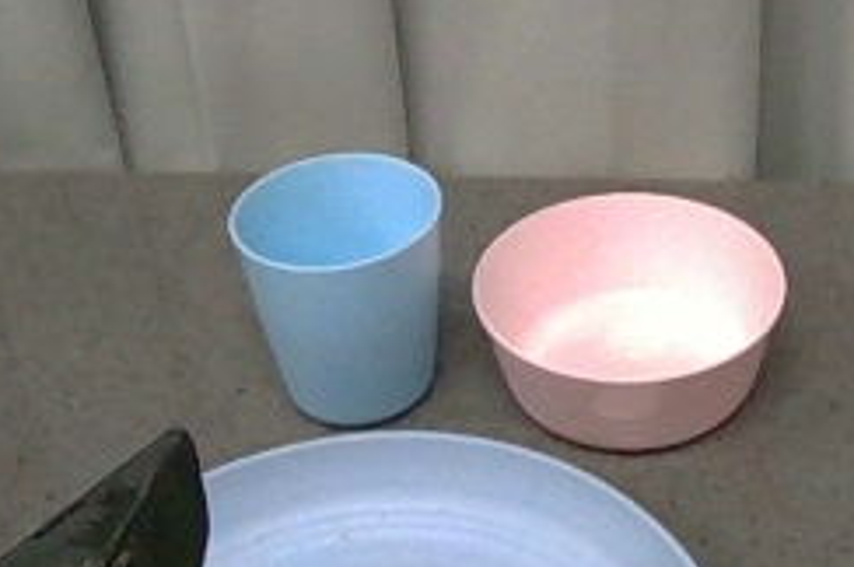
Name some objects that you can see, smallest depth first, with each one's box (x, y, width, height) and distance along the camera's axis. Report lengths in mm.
blue cup: [228, 154, 213, 273], 553 mm
pink bowl: [472, 192, 316, 260], 581 mm

